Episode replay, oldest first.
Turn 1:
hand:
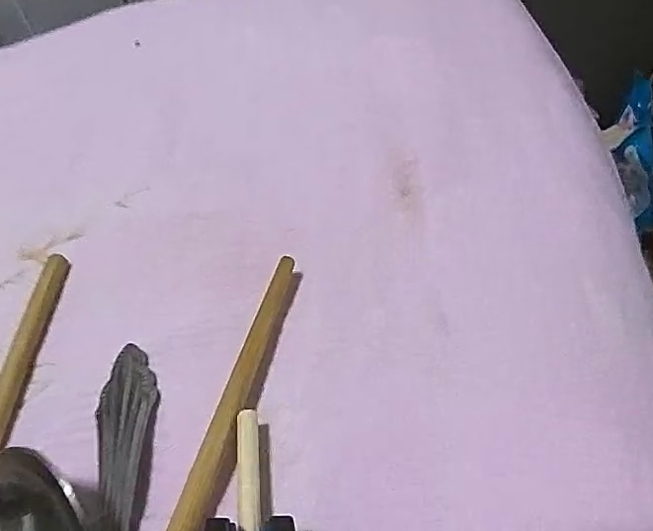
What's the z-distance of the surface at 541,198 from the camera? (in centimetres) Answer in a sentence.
From the viewpoint of this photo, the surface at 541,198 is 18.1 cm away.

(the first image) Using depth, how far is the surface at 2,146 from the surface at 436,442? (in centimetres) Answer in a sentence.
The surface at 436,442 lies at a distance from the surface at 2,146 of about 25.8 cm.

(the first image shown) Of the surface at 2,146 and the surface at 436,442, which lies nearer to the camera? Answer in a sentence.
When the surface at 2,146 and the surface at 436,442 are compared by distance to the camera, the closer is the surface at 436,442.

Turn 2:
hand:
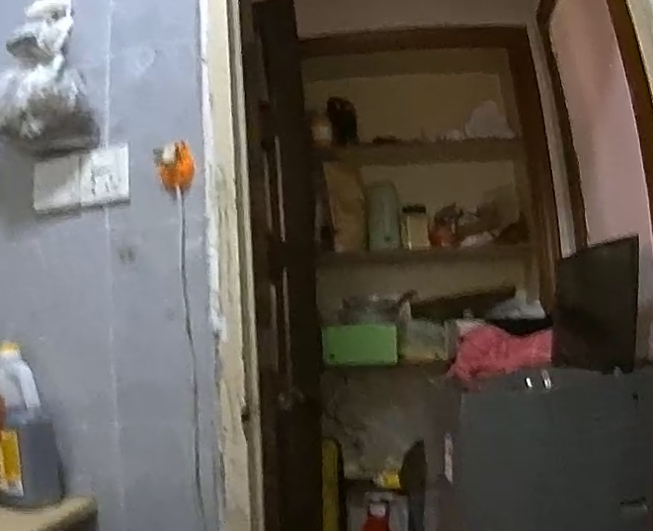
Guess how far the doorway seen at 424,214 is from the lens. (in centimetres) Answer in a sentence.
From the lens, the doorway seen at 424,214 is about 219.0 cm away.

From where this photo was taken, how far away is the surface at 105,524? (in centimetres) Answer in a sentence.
The surface at 105,524 has a depth from the camera of 84.2 cm.

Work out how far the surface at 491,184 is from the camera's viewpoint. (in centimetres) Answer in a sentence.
Seen from the camera, the surface at 491,184 lies at a depth of 220.1 cm.

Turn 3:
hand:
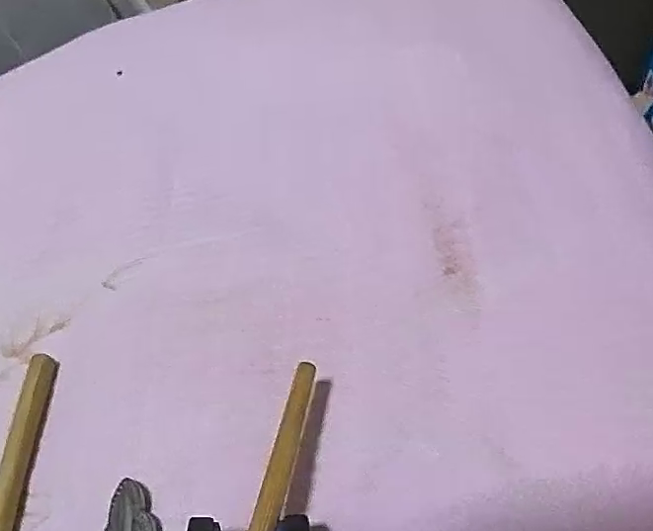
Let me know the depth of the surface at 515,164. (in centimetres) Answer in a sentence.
The camera sees the surface at 515,164 at a depth of 16.8 cm.

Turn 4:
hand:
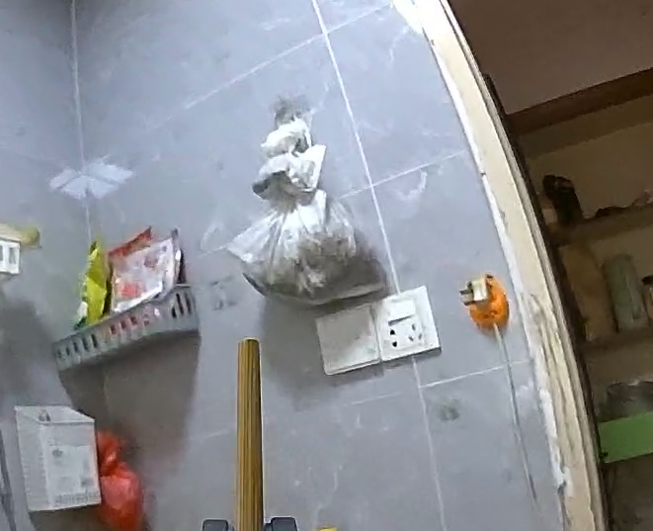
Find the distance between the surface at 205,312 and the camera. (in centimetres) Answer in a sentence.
The picture puts the surface at 205,312 at a depth of 99.3 cm.

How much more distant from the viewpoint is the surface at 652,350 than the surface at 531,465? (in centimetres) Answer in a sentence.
Taking the surface at 531,465 as the reference, the surface at 652,350 is farther away by 108.7 cm.

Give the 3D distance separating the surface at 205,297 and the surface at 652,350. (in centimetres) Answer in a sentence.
The distance from the surface at 205,297 to the surface at 652,350 is 154.0 cm.

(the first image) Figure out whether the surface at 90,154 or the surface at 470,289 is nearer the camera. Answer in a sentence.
Comparing the surface at 470,289 with the surface at 90,154, the nearer to the camera is the surface at 470,289.

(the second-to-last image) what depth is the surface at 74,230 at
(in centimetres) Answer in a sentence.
The estimated depth of the surface at 74,230 from the camera is 20.8 cm.

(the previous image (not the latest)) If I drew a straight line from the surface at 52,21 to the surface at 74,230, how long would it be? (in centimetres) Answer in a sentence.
The segment joining the surface at 52,21 and the surface at 74,230 has a length of 56.1 cm.

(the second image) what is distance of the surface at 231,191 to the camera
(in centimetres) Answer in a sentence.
The surface at 231,191 lies at roughly 89.7 cm from the camera.

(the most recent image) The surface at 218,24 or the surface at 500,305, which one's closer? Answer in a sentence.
For the surface at 500,305 versus the surface at 218,24, closer to the camera is the surface at 500,305.

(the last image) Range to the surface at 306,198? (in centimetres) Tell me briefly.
The surface at 306,198 sits 86.2 cm from the camera.

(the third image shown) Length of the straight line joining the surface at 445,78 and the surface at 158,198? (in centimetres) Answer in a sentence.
The Euclidean distance from the surface at 445,78 to the surface at 158,198 measures 10.7 cm.

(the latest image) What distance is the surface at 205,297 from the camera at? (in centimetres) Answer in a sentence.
The range from the camera to the surface at 205,297 is 99.9 cm.

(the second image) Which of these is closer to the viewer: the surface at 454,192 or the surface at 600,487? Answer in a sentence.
Between the surface at 454,192 and the surface at 600,487, the lens is nearest to the surface at 600,487.

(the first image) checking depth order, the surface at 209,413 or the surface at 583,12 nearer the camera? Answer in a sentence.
Between the surface at 209,413 and the surface at 583,12, the one that comes first in depth is the surface at 209,413.

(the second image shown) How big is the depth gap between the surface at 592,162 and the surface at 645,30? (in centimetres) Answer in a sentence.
The depth offset of the surface at 592,162 relative to the surface at 645,30 is 83.6 cm.

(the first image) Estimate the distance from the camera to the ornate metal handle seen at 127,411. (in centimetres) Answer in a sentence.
Looking through the camera, the ornate metal handle seen at 127,411 is about 15.5 cm away.

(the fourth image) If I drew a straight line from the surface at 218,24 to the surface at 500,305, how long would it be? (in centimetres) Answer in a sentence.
The distance separating the surface at 218,24 and the surface at 500,305 is roughly 74.9 cm.

